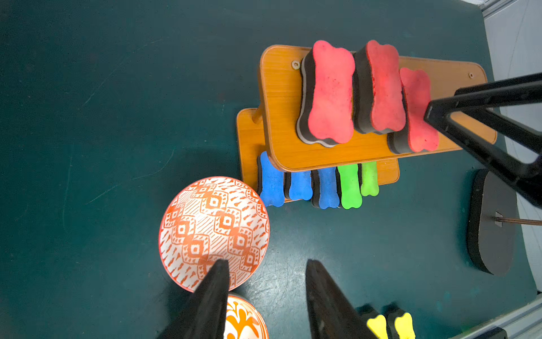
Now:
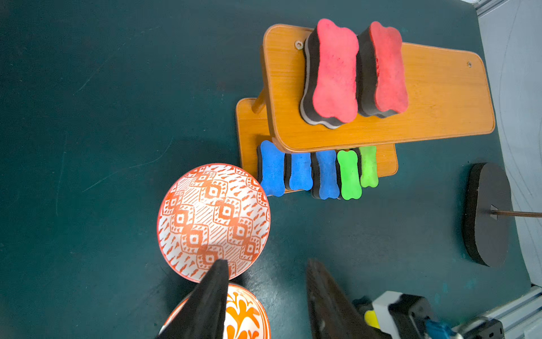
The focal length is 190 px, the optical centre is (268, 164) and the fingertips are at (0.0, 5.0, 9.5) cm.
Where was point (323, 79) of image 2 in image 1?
[318, 101]
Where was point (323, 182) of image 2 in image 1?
[323, 192]
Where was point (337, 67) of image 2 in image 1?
[332, 88]
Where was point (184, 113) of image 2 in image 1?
[185, 125]
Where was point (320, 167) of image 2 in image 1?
[320, 177]
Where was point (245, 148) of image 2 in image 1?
[245, 158]
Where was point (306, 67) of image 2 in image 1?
[303, 87]
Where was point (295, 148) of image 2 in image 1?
[292, 167]
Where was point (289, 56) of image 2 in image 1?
[286, 76]
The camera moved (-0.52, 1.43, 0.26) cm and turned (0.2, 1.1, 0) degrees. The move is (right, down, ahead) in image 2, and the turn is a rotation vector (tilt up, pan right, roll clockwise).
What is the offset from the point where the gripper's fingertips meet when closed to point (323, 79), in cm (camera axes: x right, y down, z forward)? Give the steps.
In image 1: (318, 101)
Lens distortion: small
Corrected for the turn = (318, 101) rotated by (-0.2, -1.1, 0) degrees = (314, 102)
Parallax in y = 102 - 79 = 23 px
Pixels from centre = 102 - 164 = -62 px
Depth = (focal length * move down - pixels from centre * move ahead) / parallax = (190 * 1.43 - (-62) * 0.26) / 23 = (271.7 - (-16.12)) / 23 = 287.82 / 23 = 12.5 cm
Right of the camera: about 3.6 cm
Down from the camera: about -5.2 cm
From the fingertips = (right, down, depth) - fingertips = (3.6, -5.2, 12.5) - (0.0, 5.0, 9.5) = (3.6, -10.2, 3.0) cm
Between the fingers? no
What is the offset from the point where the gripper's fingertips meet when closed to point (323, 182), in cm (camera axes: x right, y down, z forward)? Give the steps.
In image 1: (323, 192)
Lens distortion: small, but non-square pixels can throw off triangulation
Depth: about 27.2 cm
Right of the camera = (x - centre x) * depth / focal length = (323 - 268) * 27.2 / 190 = 7.9 cm
Down from the camera = (y - centre y) * depth / focal length = (182 - 164) * 27.2 / 190 = 2.6 cm
From the fingertips = (right, down, depth) - fingertips = (7.9, 2.6, 27.2) - (0.0, 5.0, 9.5) = (7.9, -2.4, 17.7) cm
Between the fingers? no
